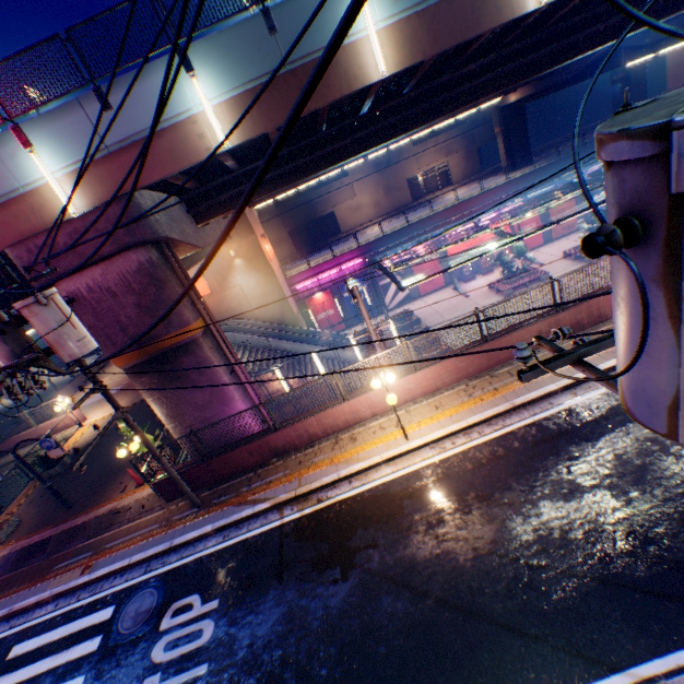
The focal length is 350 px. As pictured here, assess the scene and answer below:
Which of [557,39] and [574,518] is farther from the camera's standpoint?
[557,39]

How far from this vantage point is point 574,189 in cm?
2407

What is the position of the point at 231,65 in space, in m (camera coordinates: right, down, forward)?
(-3.07, -7.65, 9.71)

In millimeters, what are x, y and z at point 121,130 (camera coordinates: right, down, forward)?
(-6254, -5995, 9933)

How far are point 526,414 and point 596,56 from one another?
30.4m

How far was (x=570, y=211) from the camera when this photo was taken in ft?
111

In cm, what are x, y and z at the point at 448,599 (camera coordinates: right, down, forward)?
(207, 500, 677)

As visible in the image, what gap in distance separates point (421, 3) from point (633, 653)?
14.9 m

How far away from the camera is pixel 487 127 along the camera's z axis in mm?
49190

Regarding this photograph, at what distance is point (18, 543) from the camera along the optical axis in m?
13.2

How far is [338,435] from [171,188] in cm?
1117

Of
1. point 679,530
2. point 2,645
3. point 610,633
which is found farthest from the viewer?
point 2,645

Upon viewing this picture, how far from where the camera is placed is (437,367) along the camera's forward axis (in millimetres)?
11616

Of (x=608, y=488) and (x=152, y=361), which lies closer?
(x=608, y=488)

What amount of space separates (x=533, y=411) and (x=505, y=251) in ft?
91.8

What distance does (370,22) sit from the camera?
9.74 m

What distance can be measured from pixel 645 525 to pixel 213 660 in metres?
9.15

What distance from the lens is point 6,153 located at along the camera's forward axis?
9.78 metres

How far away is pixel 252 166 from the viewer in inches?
529

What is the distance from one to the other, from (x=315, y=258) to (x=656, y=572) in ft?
129

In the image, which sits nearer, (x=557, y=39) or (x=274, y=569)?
(x=274, y=569)

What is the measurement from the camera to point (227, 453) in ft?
38.8

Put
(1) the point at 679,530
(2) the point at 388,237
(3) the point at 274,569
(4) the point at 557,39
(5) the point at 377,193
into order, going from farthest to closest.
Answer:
1. (5) the point at 377,193
2. (2) the point at 388,237
3. (4) the point at 557,39
4. (3) the point at 274,569
5. (1) the point at 679,530
